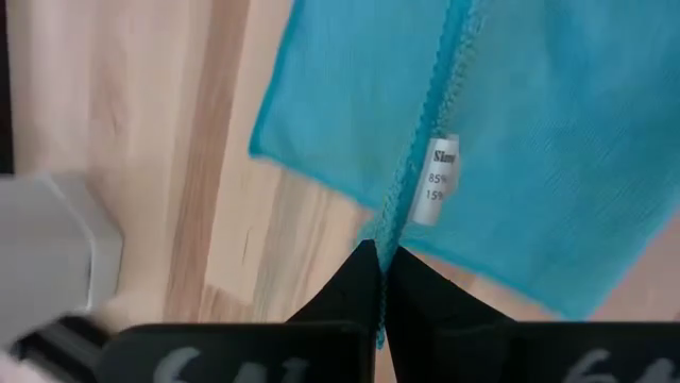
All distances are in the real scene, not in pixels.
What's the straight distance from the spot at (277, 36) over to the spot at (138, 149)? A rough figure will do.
It comes to 142 millimeters.
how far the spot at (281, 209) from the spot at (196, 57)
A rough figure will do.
About 112 millimeters apart.
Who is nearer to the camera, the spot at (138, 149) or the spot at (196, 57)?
That's the spot at (196, 57).
